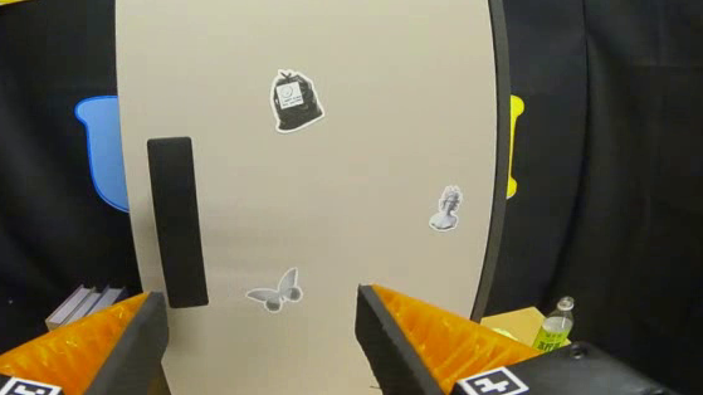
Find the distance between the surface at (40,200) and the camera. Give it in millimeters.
695

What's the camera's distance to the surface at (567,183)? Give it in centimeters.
108.0

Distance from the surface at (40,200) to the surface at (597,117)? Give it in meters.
1.430

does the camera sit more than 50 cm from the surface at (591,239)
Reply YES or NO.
YES

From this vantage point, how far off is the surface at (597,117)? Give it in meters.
1.019

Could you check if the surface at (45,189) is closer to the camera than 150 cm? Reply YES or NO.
YES

